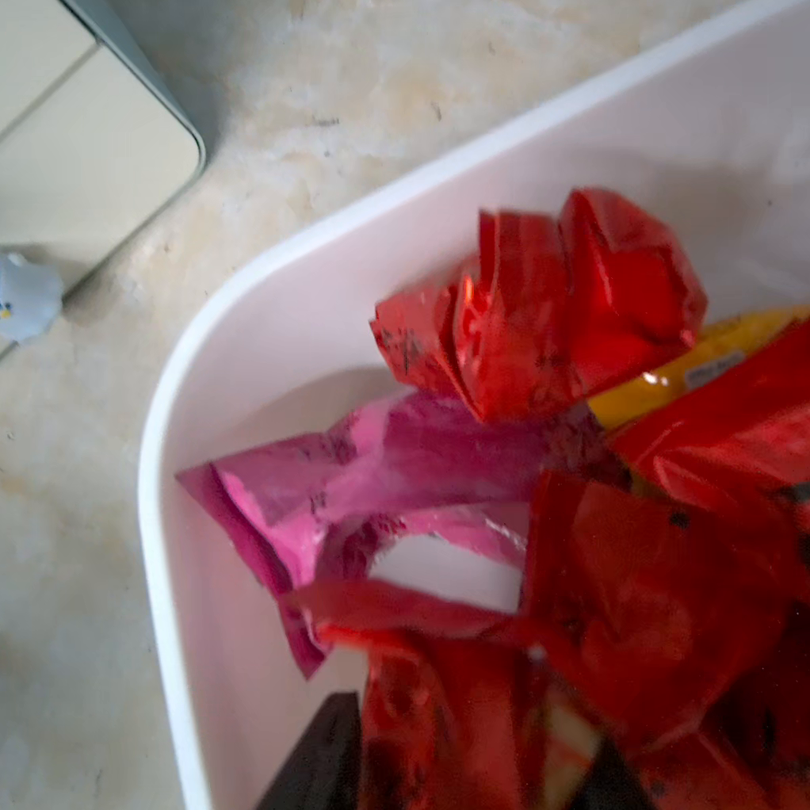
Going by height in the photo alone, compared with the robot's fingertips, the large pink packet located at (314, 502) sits higher.
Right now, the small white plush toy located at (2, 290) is 19 cm from the gripper tips.
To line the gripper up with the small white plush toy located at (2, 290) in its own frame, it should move 14 cm left and 5 cm up.
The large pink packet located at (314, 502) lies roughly 5 cm from the fingertips.
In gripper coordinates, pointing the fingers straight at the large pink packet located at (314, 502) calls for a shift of 3 cm left and 2 cm up.
